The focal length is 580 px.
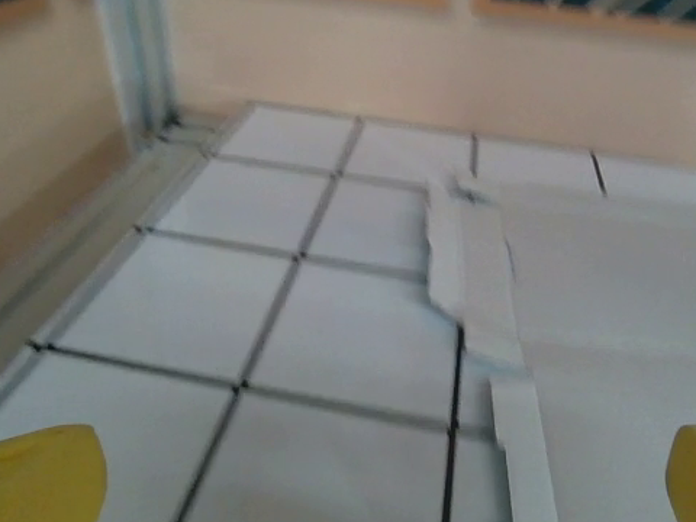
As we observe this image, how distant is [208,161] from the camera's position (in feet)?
1.415

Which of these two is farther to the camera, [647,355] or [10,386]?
[647,355]

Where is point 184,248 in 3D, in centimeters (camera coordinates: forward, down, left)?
(35.0, -0.8, 9.8)

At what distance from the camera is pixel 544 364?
28.8 centimetres

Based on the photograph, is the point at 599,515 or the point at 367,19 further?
the point at 367,19

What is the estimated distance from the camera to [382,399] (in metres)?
0.269

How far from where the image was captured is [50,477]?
8.3cm

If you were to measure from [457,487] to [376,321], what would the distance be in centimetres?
10.0

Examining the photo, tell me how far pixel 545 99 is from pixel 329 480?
35.3cm

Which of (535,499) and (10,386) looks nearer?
(535,499)

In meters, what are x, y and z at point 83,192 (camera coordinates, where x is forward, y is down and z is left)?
(0.459, -0.054, 0.208)

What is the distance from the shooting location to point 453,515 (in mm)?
226

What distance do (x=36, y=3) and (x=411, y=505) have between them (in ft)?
1.264

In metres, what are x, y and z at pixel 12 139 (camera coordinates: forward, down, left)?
(0.380, -0.079, 0.219)

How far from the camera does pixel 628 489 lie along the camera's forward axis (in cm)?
23.6

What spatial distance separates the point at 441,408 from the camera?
0.266 meters

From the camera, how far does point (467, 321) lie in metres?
0.310

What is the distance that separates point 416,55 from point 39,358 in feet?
1.127

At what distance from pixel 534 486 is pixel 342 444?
82 millimetres

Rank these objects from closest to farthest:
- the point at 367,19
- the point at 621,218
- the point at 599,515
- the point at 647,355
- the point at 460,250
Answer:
the point at 599,515
the point at 647,355
the point at 460,250
the point at 621,218
the point at 367,19

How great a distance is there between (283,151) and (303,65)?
0.289 ft

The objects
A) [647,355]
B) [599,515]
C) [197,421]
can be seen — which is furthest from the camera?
[647,355]

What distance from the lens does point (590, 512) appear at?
228mm
